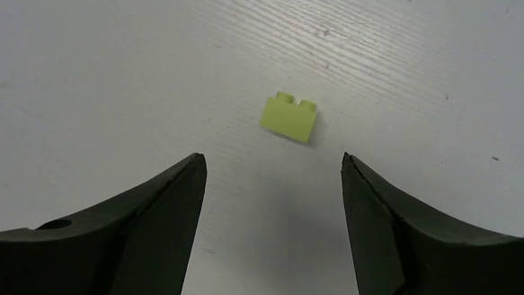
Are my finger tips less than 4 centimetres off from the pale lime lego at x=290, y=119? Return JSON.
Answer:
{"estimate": false}
